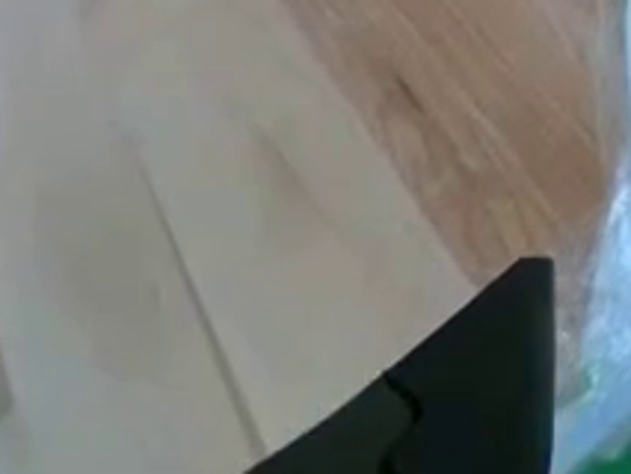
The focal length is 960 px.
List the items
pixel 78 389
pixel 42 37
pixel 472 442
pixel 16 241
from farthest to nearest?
pixel 42 37, pixel 16 241, pixel 78 389, pixel 472 442

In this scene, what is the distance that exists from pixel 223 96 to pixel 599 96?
8.5 centimetres

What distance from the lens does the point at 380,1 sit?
191 millimetres

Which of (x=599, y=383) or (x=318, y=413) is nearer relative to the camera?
(x=599, y=383)

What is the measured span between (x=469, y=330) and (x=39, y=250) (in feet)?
0.506

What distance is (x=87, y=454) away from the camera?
193 millimetres

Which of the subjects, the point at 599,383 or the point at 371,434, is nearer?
the point at 371,434

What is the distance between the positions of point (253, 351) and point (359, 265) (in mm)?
24

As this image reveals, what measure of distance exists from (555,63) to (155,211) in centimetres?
8.8

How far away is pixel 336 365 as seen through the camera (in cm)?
16.7

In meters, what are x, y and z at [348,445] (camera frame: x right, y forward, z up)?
(0.003, 0.068, -0.014)

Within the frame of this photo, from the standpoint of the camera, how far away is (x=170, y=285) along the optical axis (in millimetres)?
197

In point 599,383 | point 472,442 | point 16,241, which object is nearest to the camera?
point 472,442

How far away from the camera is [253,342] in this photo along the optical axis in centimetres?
17.9

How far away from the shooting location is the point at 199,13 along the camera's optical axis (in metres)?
0.223

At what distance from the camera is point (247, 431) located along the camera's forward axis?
17.3cm

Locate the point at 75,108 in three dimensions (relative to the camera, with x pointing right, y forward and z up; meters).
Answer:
(-0.052, 0.236, 0.030)

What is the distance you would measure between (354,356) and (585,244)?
0.142 ft

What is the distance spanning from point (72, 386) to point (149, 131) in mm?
53

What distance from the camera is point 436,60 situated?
177 mm

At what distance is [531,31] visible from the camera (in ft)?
0.546

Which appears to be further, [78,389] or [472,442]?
[78,389]

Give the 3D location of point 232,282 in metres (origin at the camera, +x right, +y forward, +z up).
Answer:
(-0.014, 0.187, -0.008)
